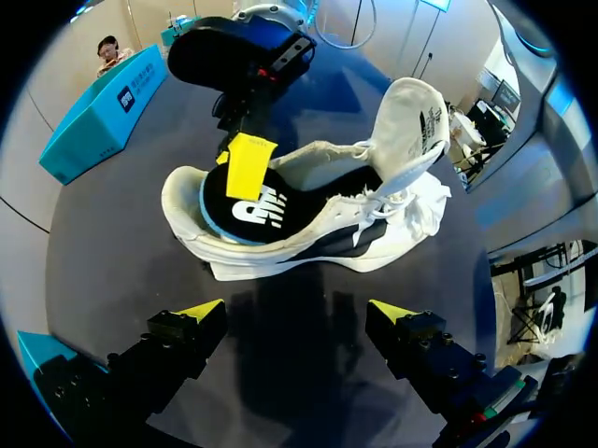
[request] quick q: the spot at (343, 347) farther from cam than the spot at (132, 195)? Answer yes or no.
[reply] no
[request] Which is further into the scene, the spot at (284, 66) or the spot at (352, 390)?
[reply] the spot at (352, 390)
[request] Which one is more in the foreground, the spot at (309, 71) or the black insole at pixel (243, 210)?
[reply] the black insole at pixel (243, 210)
